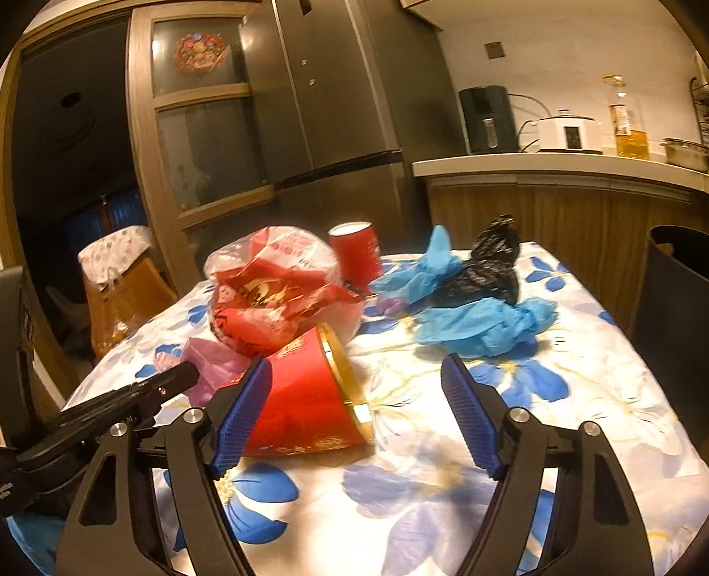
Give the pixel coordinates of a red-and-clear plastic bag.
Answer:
(275,288)

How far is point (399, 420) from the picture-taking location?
168 mm

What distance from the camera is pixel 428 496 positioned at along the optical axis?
4.53 inches

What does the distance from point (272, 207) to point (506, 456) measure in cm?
146.8

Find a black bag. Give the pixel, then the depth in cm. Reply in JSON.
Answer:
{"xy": [491, 270], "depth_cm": 23.7}

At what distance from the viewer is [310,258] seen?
0.673 feet

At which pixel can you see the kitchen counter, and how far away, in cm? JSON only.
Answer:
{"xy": [559, 169], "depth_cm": 55.0}

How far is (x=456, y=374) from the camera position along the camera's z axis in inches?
3.78

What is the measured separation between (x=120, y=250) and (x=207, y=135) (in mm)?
689

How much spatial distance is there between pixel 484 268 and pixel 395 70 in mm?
892

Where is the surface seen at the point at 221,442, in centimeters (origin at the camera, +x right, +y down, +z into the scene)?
(-3.8, 4.4, 6.3)

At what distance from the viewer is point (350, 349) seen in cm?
24.9

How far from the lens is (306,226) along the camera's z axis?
3.989ft

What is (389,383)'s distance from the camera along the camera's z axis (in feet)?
0.656

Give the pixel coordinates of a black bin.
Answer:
(676,306)

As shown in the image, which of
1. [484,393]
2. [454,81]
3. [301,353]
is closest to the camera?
[484,393]

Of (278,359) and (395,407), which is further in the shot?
(395,407)

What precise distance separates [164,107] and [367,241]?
49.82 inches

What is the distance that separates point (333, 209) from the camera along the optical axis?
1.049 metres

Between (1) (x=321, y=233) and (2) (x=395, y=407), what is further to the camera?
(1) (x=321, y=233)

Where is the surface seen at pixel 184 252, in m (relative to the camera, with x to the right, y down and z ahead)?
(-0.744, -0.158, 1.054)
